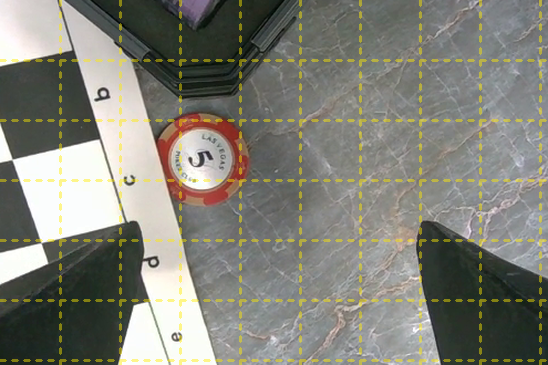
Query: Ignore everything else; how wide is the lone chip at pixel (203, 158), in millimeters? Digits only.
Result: 37
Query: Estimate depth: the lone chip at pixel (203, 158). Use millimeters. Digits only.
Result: 205
